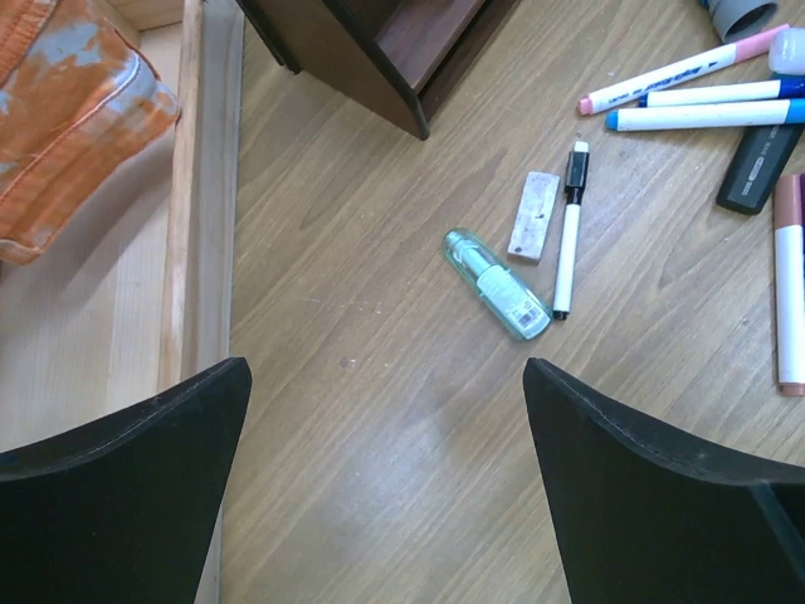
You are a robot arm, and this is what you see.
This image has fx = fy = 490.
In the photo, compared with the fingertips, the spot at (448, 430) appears lower.
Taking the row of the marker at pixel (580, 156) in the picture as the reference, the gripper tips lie below it.
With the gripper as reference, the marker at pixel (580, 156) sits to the right.
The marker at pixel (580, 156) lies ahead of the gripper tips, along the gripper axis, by 18 centimetres.
